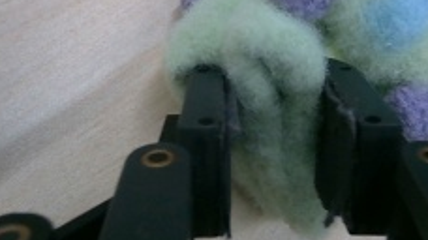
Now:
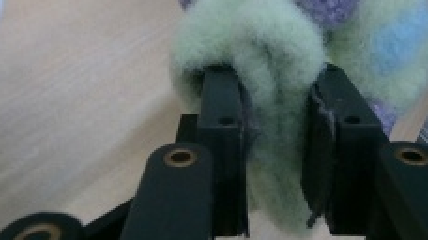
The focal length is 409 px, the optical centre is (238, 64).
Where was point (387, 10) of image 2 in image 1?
moved
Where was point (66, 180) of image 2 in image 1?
[9, 139]
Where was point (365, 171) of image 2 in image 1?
on the gripper
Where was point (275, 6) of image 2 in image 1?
moved
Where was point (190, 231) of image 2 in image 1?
on the gripper
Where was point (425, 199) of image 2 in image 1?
on the gripper
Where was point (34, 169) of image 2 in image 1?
out of view
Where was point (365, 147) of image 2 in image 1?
on the gripper
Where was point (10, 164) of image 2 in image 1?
out of view
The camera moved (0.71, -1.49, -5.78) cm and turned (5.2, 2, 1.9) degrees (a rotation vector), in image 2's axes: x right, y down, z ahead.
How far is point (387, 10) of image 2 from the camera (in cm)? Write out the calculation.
Same point in image 1: it moved, so can't triangulate
Depth by eye ≈ 9.6 cm
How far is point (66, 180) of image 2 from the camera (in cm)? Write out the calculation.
Same point in image 1: (9, 139)
Lens distortion: small
Corrected for the turn = (9, 139) rotated by (-5.2, -2, -1.9) degrees = (-12, 188)
Shift in x = -12 − 66 = -78 px
Pixels from centre = -12 − 238 = -250 px
Depth = (focal length × move right − pixels from centre × move ahead) / shift = (409 × 0.71 − (-250) × (-5.78)) / (-78) = (290.39 − 1445) / (-78) = -1154.61 / (-78) = 14.8 cm
